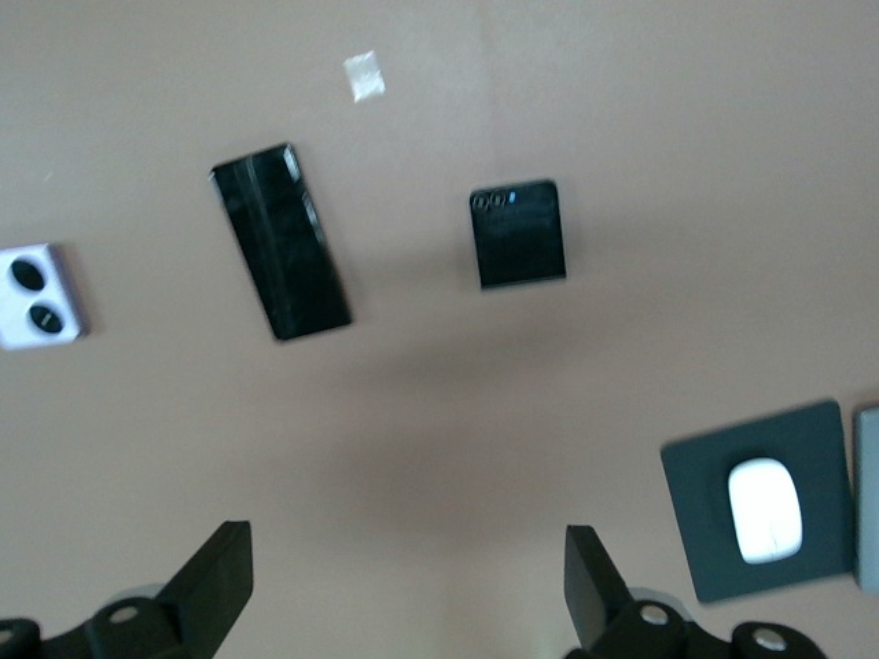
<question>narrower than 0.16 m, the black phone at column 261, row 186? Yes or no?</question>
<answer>yes</answer>
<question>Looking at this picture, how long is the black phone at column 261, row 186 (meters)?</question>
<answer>That's around 0.153 m.</answer>
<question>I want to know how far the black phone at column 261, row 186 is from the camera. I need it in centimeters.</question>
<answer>I'd estimate 42.8 cm.</answer>
